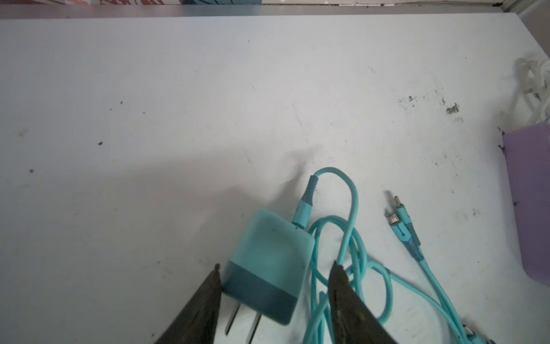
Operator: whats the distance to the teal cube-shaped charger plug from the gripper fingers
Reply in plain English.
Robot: approx 0.5 centimeters
